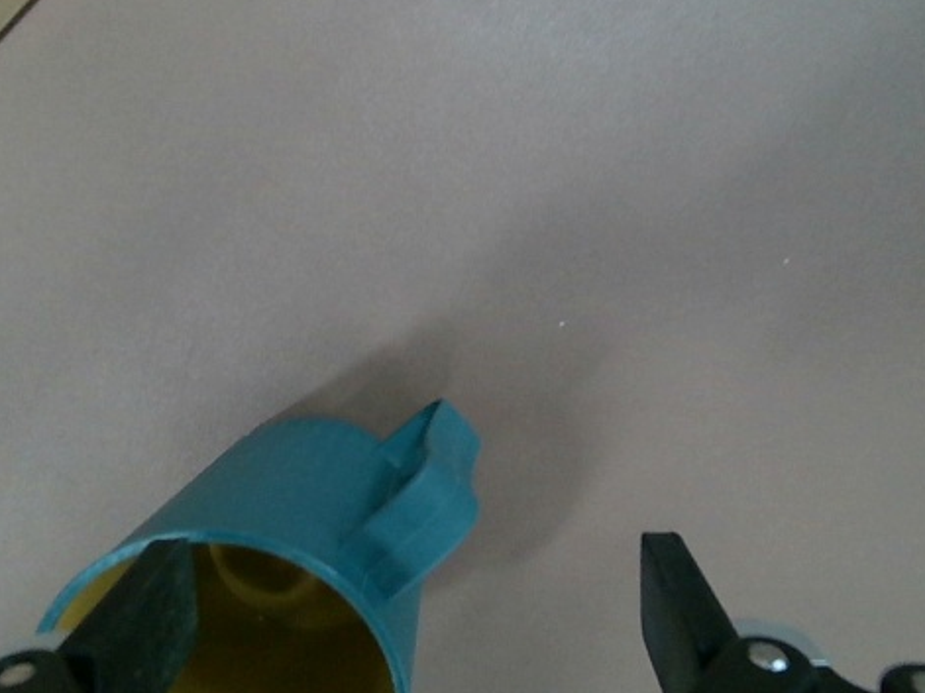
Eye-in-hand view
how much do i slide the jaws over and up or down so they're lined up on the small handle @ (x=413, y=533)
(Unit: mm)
1 mm to the left and 3 mm up

